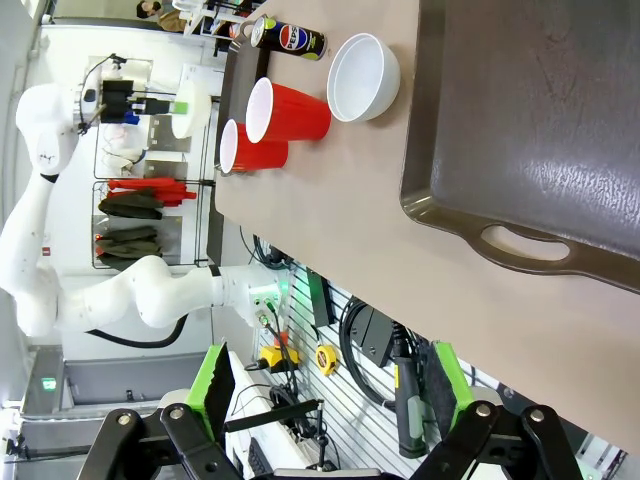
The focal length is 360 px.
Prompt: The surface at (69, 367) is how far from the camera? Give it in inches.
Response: 154.1

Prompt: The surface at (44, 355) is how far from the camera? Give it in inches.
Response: 147.8

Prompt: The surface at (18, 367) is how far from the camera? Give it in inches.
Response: 124.1

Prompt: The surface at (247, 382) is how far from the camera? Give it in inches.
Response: 43.9

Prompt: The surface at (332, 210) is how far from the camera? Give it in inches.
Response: 21.0

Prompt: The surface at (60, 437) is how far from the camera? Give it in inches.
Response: 111.3

